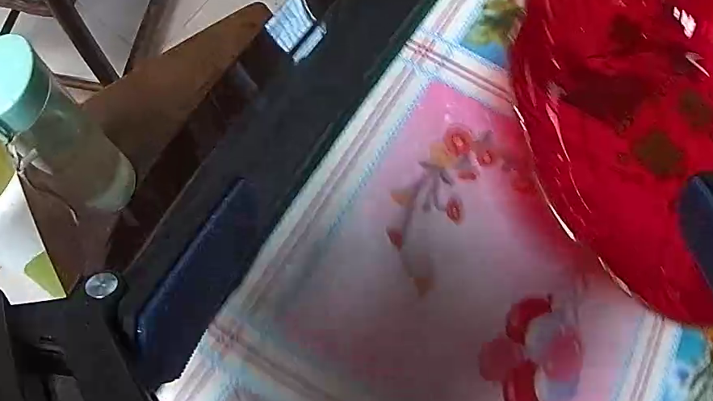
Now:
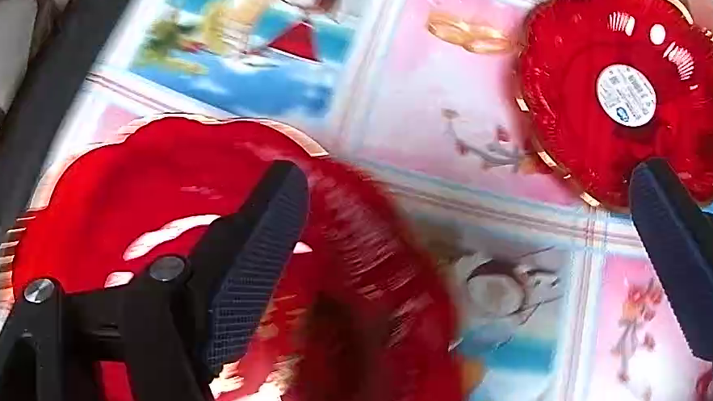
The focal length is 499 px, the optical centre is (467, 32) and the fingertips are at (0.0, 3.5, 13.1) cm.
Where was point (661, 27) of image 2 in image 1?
out of view
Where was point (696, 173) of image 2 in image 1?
out of view
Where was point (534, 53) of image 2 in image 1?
out of view
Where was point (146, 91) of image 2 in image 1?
[481, 71]
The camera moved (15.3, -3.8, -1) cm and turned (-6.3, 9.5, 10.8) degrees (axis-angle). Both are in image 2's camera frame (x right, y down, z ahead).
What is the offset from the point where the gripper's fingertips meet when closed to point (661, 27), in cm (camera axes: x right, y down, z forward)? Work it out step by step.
Match in image 1: out of view, so can't triangulate
Estimated depth ≈ 32.6 cm
Right of the camera ≈ 13.4 cm
Down from the camera ≈ -0.3 cm
From the fingertips = (right, down, depth) - fingertips = (13.4, -0.3, 32.6) - (0.0, 3.5, 13.1) = (13.4, -3.8, 19.5) cm
Between the fingers? no
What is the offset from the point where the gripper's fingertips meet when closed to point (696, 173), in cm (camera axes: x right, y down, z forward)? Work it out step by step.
Match in image 1: out of view, so can't triangulate
Estimated depth ≈ 27.9 cm
Right of the camera ≈ 14.3 cm
Down from the camera ≈ 8.9 cm
From the fingertips = (right, down, depth) - fingertips = (14.3, 8.9, 27.9) - (0.0, 3.5, 13.1) = (14.3, 5.4, 14.8) cm
Between the fingers? no
